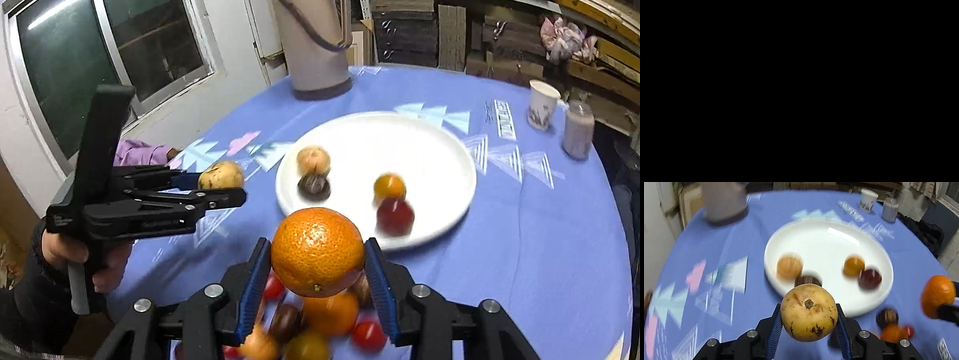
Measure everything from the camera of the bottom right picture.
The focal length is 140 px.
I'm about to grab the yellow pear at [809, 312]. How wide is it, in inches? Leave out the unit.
1.6
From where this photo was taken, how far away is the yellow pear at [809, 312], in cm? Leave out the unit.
9.0
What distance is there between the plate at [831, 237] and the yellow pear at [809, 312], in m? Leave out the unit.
0.282
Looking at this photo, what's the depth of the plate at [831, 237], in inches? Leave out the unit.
13.5
